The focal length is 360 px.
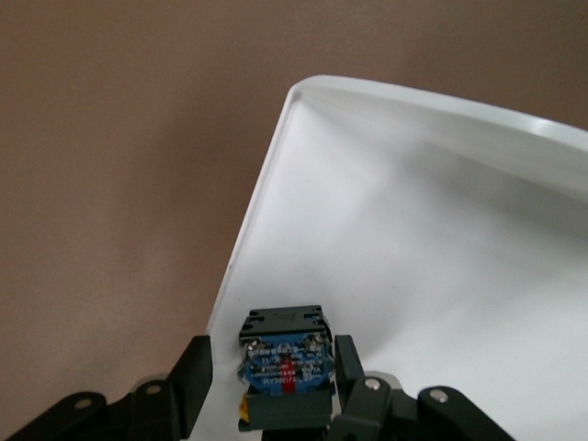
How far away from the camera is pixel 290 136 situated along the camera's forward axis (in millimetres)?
153

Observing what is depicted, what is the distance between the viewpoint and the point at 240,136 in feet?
1.164

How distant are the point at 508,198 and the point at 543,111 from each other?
26.1 centimetres

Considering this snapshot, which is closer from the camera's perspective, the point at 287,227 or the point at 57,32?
the point at 287,227

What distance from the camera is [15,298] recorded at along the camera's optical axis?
38.2 centimetres

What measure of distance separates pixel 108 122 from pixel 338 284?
306 mm

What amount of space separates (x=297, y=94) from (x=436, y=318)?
122mm

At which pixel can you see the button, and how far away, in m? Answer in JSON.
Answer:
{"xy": [283, 363], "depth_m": 0.143}

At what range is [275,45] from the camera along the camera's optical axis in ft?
1.120

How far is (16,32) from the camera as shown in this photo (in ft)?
1.117

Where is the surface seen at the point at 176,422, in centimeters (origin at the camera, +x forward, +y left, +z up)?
(9.6, 3.3, -5.5)

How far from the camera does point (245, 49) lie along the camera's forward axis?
34.2 cm

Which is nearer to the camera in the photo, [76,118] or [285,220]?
[285,220]

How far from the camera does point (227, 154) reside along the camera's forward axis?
1.173ft

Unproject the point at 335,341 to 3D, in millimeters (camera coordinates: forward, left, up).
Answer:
(148, -17, -50)

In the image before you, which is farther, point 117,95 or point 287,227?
point 117,95

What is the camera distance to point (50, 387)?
0.397 m

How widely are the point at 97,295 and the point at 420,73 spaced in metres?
0.404
